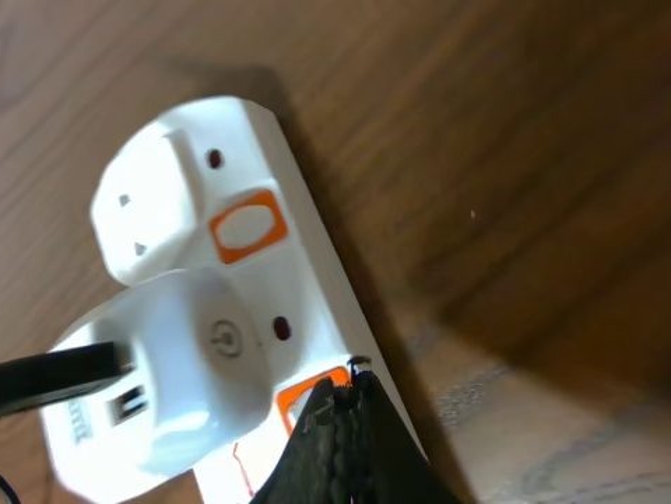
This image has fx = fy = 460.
Give me the depth of the spot at (147, 104). [centimetres] Number only.
Answer:
18.7
Where in the image do you see any orange switch, and how far from the camera (in centimetres)?
Answer:
(288, 402), 12.1 centimeters
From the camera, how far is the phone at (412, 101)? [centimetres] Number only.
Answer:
Not visible
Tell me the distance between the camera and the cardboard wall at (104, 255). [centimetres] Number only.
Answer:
Cardboard wall not found
Give the depth of the spot at (536, 157) relative to the camera. [centimetres] Number only.
Answer:
11.2
